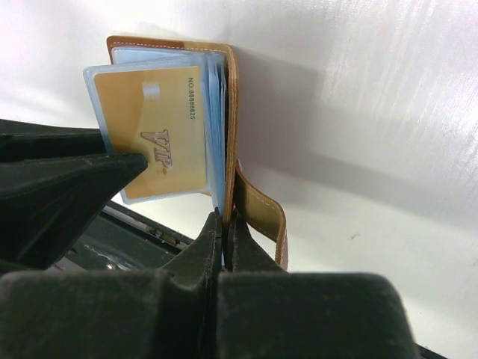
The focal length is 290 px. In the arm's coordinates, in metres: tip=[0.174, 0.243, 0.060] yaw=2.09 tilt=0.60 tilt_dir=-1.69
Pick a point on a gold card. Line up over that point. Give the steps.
Gold card: at (151, 108)
Going straight down, the gripper lands at: (267, 178)
Offset right in the picture ≈ -0.054 m
Offset up in the picture ≈ 0.046 m
Picture right, in the arm's axes = (cos(yaw), sin(yaw)) = (cos(2.09), sin(2.09)) = (-0.496, 0.868)
Picture up, in the arm's axes = (-sin(yaw), cos(yaw)) = (-0.868, -0.496)
Move = offset right * picture right + offset up * picture up = -0.054 * (-0.496, 0.868) + 0.046 * (-0.868, -0.496) = (-0.013, -0.070) m
New position = tip + move = (0.174, 0.243) + (-0.013, -0.070) = (0.161, 0.173) m
Length of the move = sqrt((-0.013)^2 + (-0.070)^2) = 0.071 m
Lined up already (within 0.02 m)? 0.071 >= 0.02, so no
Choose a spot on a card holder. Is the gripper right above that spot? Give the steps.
Card holder: at (259, 209)
Going straight down, the gripper lands at: (267, 178)
Offset right in the picture ≈ 0.023 m, ignoring height (the point only appears left of the landing spot because of the viewpoint)
Offset up in the picture ≈ 0.022 m, ignoring height (the point only appears below the landing spot because of the viewpoint)
Picture right, in the arm's axes = (cos(yaw), sin(yaw)) = (cos(2.09), sin(2.09)) = (-0.496, 0.868)
Picture up, in the arm's axes = (-sin(yaw), cos(yaw)) = (-0.868, -0.496)
Move = offset right * picture right + offset up * picture up = 0.023 * (-0.496, 0.868) + 0.022 * (-0.868, -0.496) = (-0.031, 0.009) m
New position = tip + move = (0.174, 0.243) + (-0.031, 0.009) = (0.143, 0.252) m
Length of the move = sqrt((-0.031)^2 + 0.009^2) = 0.032 m
Lined up (within 0.02 m)? 0.032 >= 0.02, so no
